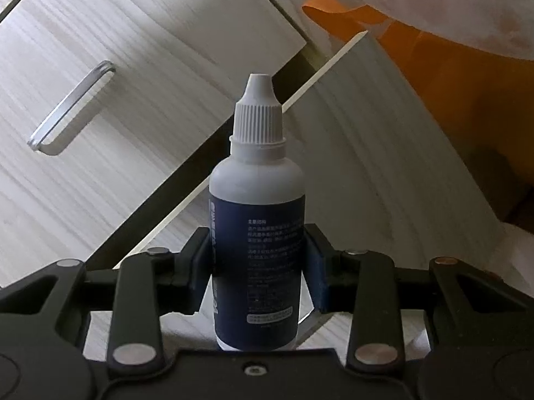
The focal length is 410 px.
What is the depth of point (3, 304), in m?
0.065
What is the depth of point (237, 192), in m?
0.111
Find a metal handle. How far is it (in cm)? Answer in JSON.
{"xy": [68, 105], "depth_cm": 29.2}
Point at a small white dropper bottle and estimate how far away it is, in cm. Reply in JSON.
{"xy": [257, 235], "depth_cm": 11.1}
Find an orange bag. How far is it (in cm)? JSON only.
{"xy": [470, 103], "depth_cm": 30.7}
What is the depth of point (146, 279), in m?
0.082
